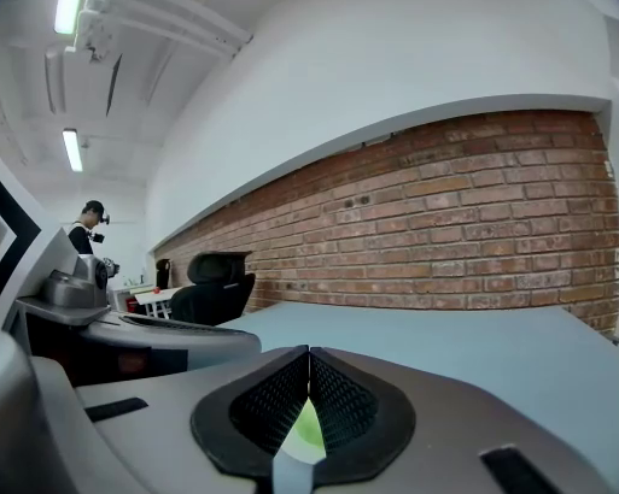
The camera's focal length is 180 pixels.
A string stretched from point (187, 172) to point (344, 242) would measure 1.6 meters.
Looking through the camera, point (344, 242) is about 0.7 meters away.
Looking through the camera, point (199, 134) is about 1.3 meters away.
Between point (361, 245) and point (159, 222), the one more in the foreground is point (361, 245).
